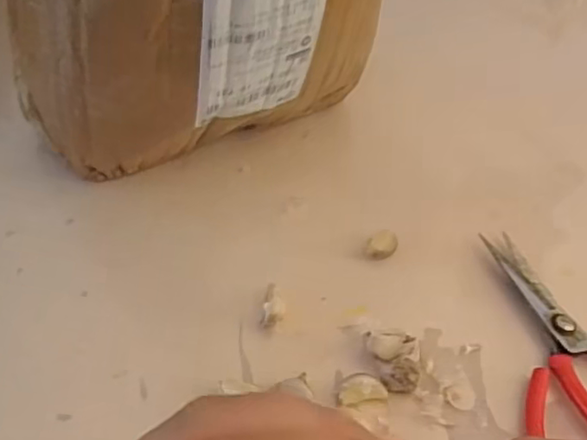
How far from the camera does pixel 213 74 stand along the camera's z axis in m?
0.318

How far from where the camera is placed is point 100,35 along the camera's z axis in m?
0.293

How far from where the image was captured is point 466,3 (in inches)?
37.42

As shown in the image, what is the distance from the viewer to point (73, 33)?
0.299 meters

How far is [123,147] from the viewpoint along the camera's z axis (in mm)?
366

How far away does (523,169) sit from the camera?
128.1 centimetres

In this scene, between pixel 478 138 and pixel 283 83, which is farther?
pixel 478 138

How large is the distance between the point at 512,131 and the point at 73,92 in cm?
106.0

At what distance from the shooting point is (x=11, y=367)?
1.013 ft

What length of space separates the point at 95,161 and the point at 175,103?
0.076 m

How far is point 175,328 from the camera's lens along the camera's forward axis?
0.330 metres

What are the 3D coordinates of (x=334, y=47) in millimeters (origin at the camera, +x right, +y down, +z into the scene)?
(25, -106, 360)

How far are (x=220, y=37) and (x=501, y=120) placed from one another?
1018 millimetres

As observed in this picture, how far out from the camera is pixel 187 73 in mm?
314

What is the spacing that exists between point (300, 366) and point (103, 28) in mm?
198

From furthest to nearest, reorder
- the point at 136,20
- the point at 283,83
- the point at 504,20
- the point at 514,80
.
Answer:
the point at 514,80 → the point at 504,20 → the point at 283,83 → the point at 136,20

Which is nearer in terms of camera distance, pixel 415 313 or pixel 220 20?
pixel 220 20

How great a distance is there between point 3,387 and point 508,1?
3.311ft

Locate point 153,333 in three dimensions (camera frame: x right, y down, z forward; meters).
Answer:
(-0.076, 0.062, 0.326)

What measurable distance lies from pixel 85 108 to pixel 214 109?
0.239 ft

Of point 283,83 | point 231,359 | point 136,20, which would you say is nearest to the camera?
point 136,20

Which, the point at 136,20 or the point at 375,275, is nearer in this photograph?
the point at 136,20

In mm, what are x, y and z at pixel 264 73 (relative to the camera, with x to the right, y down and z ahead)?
(-16, -84, 338)
